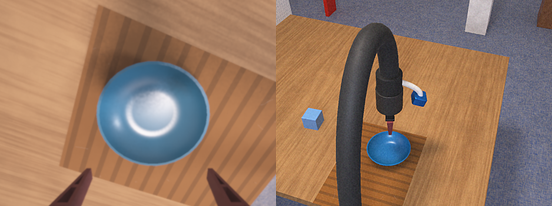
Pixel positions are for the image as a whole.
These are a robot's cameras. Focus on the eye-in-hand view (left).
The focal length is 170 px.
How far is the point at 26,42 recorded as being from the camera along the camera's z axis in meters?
0.21

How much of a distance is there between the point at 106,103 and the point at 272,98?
0.21 m

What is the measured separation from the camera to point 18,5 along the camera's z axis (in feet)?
0.65

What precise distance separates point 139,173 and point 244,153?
0.16 m

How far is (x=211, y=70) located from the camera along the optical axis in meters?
0.20

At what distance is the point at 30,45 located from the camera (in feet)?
0.69

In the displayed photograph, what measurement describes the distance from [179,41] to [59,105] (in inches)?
6.75

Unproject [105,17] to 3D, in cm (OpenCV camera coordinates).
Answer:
(-3.4, -9.4, 19.3)

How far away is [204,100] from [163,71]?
5.6cm

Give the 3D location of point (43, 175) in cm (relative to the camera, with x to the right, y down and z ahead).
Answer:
(-14.5, 11.4, 26.9)

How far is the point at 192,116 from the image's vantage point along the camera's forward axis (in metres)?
0.21

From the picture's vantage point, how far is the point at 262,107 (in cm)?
20.6

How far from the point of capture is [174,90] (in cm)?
20.4

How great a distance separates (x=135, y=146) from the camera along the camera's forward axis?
223 millimetres

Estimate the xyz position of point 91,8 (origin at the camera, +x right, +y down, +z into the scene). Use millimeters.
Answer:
(-49, -102, 193)

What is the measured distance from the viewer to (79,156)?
0.25 m
